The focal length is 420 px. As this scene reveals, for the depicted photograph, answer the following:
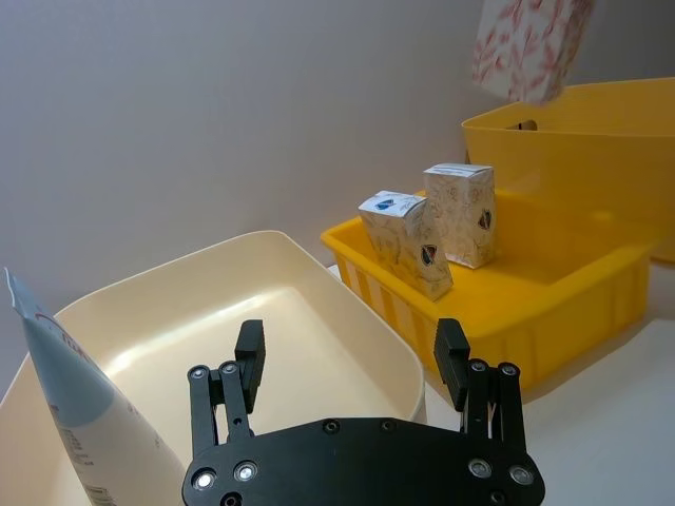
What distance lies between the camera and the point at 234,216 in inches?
18.34

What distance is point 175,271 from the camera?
451mm

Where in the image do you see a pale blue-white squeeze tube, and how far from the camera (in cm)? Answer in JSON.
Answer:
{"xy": [74, 405], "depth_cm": 18.3}

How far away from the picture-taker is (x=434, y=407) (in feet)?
0.94

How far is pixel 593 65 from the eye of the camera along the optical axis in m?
0.60

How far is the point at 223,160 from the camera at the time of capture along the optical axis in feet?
1.45

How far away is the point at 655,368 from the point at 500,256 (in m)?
0.18

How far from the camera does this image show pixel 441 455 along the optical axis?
0.12 meters

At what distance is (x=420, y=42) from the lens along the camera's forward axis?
1.601 feet

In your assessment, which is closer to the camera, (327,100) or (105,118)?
(105,118)

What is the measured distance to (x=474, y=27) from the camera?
51.0 cm

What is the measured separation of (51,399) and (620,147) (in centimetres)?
42.4

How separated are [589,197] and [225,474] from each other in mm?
409

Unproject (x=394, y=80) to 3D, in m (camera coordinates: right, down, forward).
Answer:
(0.069, -0.206, 0.490)

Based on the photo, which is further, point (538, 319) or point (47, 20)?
point (47, 20)

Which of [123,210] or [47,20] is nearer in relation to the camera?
[47,20]

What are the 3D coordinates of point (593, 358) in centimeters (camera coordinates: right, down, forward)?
(17.8, 7.2, 28.6)

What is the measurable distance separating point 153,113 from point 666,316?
1.540ft
